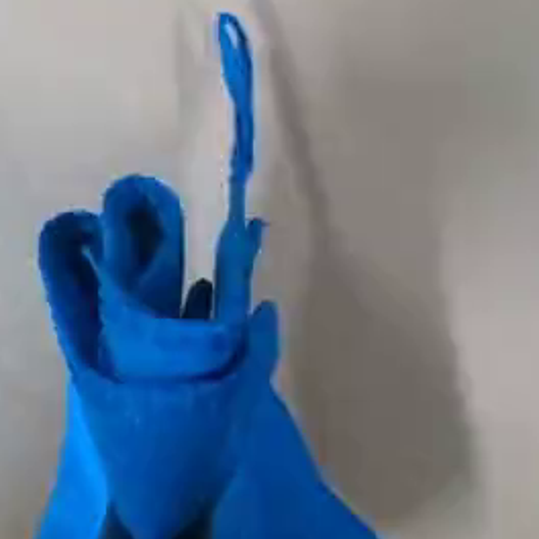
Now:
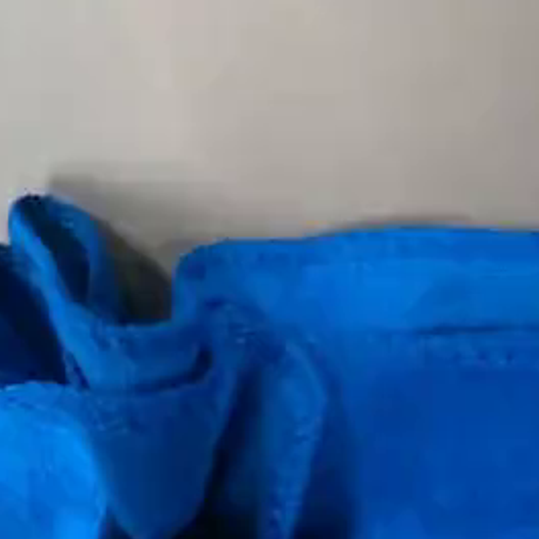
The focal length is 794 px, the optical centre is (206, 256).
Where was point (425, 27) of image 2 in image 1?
[255, 3]
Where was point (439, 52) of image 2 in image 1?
[262, 19]
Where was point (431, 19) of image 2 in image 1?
out of view
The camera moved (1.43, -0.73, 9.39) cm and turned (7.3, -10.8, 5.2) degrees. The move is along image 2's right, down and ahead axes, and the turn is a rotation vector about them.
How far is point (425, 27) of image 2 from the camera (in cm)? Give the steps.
In image 1: (255, 3)
Lens distortion: small
With the camera's turn undone = (255, 3) rotated by (-7.3, 10.8, -5.2) degrees = (386, 95)
Parallax in y = 95 - 27 = 68 px
Pixels from centre = 95 - 256 = -161 px
Depth = (focal length × move down - pixels from centre × move ahead) / parallax = (794 × (-0.73) - (-161) × 9.39) / 68 = (-579.62 - (-1511.79)) / 68 = 932.17 / 68 = 13.7 cm
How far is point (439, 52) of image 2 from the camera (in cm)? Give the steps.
In image 1: (262, 19)
Lens distortion: small
With the camera's turn undone = (262, 19) rotated by (-7.3, 10.8, -5.2) degrees = (395, 110)
Parallax in y = 110 - 52 = 58 px
Pixels from centre = 110 - 256 = -146 px
Depth = (focal length × move down - pixels from centre × move ahead) / parallax = (794 × (-0.73) - (-146) × 9.39) / 58 = (-579.62 - (-1370.94)) / 58 = 791.32 / 58 = 13.6 cm
